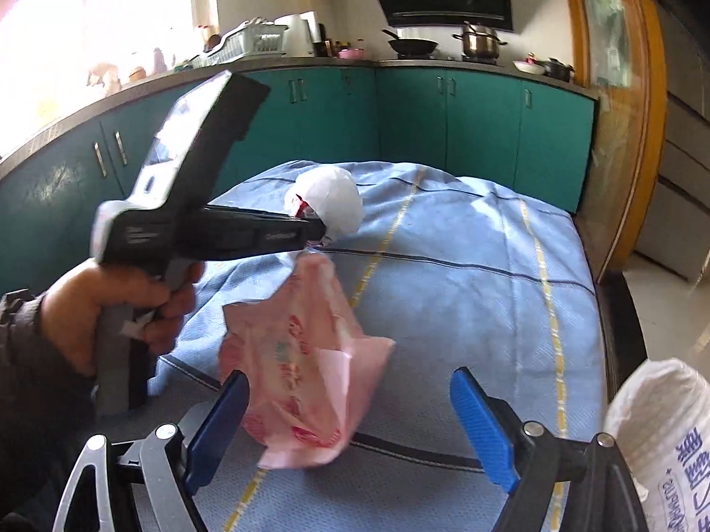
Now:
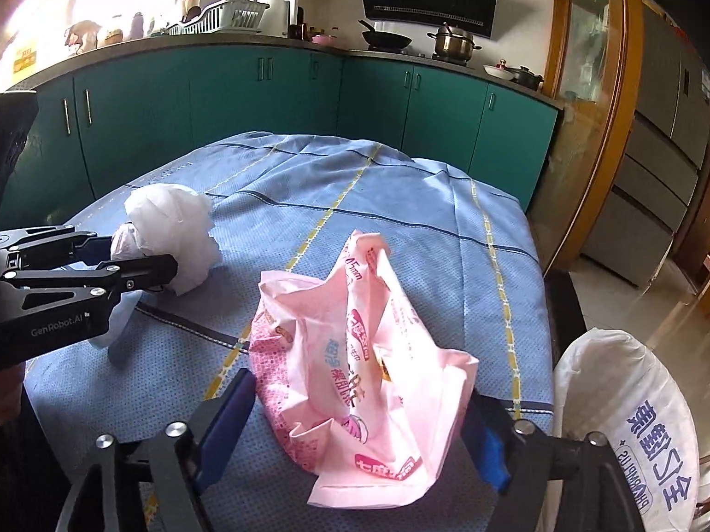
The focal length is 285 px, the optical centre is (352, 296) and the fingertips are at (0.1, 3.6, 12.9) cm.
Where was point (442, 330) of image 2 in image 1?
[493, 391]
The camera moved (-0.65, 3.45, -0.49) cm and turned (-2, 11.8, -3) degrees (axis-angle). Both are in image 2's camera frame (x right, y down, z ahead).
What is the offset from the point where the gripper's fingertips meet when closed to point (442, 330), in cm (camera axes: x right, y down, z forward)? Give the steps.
Same point in image 1: (493, 391)
Lens distortion: too large to triangulate
Estimated depth ≈ 16.6 cm
Right of the camera ≈ 5.4 cm
Down from the camera ≈ 2.1 cm
Offset = (right, down, depth) - fingertips = (5.4, 2.1, 16.6) - (0.1, 3.6, 12.9) = (5.3, -1.5, 3.7) cm
Between the fingers? no
